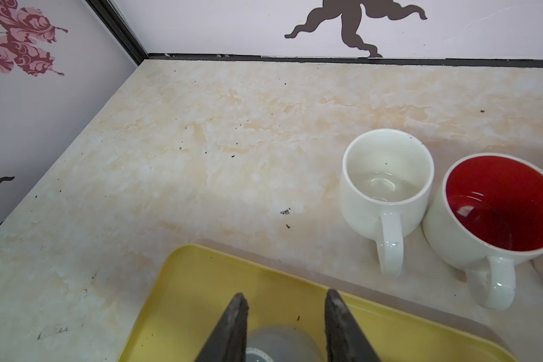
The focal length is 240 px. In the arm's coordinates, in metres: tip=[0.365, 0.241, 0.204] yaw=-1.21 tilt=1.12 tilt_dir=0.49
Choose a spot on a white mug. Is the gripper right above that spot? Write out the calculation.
White mug: pixel (498, 218)
Spot straight below the gripper: (331, 339)
Offset right in the picture ≈ 0.187 m
Offset up in the picture ≈ 0.098 m
Picture right, in the arm's axes = (cos(yaw), sin(yaw)) = (cos(-1.21), sin(-1.21)) = (0.353, -0.936)
Picture up, in the arm's axes = (-sin(yaw), cos(yaw)) = (0.936, 0.353)
Move = offset right × picture right + offset up × picture up = 0.187 × (0.353, -0.936) + 0.098 × (0.936, 0.353) = (0.158, -0.140) m
Target = tip + move = (0.365, 0.241) + (0.158, -0.140) = (0.523, 0.101) m
Distance to move = √(0.158² + (-0.140)²) = 0.211 m
Lined up (within 0.02 m)? 0.211 ≥ 0.02, so no
